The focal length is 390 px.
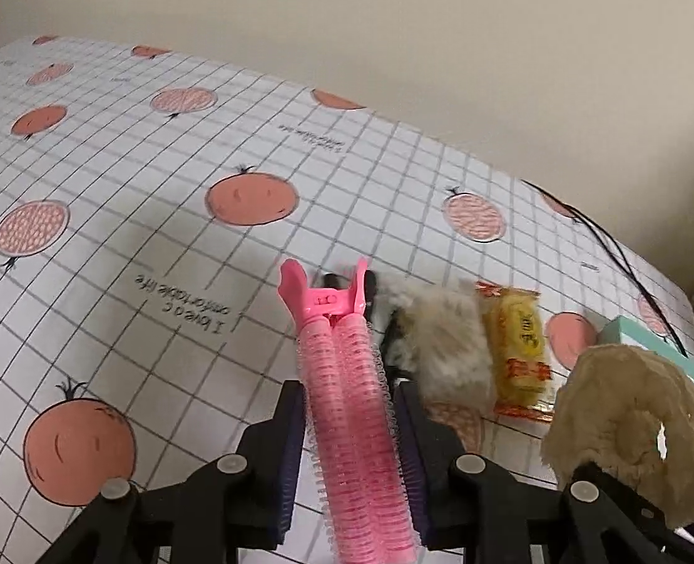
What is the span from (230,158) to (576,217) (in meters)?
0.391

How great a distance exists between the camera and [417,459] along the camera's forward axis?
8.2cm

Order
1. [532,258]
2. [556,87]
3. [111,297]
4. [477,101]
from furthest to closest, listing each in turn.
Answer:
1. [477,101]
2. [556,87]
3. [532,258]
4. [111,297]

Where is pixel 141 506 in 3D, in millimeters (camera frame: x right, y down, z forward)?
(-43, 47, 62)

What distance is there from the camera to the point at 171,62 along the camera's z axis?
1.337ft

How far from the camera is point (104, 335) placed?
7.65 inches

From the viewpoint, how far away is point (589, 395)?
5.45 inches

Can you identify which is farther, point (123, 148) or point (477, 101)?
point (477, 101)

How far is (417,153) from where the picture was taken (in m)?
0.386

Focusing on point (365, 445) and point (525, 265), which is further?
point (525, 265)

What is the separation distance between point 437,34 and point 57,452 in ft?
1.721

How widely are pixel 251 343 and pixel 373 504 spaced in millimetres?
138

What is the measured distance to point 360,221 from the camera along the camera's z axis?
11.88 inches

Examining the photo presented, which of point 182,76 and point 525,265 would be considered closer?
point 525,265

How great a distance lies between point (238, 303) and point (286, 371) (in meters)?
0.053

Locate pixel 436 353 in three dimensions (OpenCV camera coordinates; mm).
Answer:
(51, 41, 213)

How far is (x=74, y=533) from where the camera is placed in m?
0.046

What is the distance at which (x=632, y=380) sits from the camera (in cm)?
12.5

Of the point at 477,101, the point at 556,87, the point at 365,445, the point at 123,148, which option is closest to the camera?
the point at 365,445

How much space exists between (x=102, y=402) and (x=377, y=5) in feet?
1.579

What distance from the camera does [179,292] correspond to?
225 mm

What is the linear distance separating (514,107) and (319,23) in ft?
0.883

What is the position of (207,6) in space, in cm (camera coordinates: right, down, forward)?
(-20.1, -40.1, 42.5)
